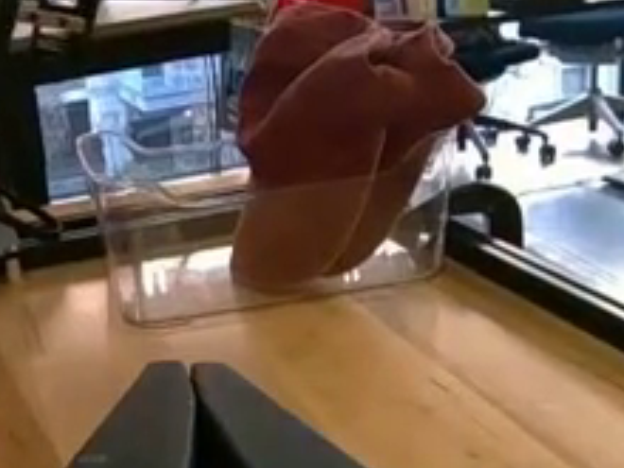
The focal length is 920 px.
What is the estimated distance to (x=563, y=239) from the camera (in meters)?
3.262

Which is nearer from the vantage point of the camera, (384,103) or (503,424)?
(503,424)

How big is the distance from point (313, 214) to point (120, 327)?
5.99 inches

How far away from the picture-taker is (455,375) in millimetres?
545

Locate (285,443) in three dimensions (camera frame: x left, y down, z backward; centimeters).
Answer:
(0.3, 1.9, -8.4)

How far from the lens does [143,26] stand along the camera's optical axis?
1201 mm

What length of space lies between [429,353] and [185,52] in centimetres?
79.0

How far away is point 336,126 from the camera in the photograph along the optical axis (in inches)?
24.67

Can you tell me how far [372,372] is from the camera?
551 millimetres

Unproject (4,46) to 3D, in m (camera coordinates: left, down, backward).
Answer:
(0.187, -0.115, -0.537)

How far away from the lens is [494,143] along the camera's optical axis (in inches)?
168.83

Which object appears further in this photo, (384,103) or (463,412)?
(384,103)

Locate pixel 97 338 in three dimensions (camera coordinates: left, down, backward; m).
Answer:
(0.145, 0.071, -0.610)

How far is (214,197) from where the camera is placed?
2.092 feet

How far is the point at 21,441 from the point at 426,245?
1.066ft

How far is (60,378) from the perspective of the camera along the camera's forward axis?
55.6cm

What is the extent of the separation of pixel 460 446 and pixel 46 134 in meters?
0.955

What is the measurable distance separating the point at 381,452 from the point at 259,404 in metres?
0.390

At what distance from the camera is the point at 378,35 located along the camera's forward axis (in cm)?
64.0

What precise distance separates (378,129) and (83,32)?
20.3cm
